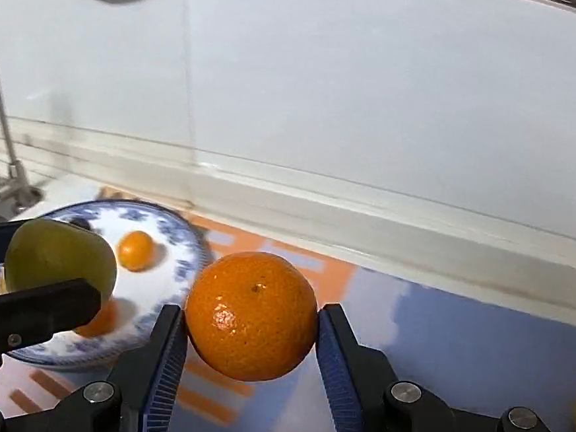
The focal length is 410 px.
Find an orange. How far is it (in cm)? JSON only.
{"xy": [251, 316], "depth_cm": 10.9}
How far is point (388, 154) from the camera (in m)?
0.329
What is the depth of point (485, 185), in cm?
29.8
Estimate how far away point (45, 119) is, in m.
0.523
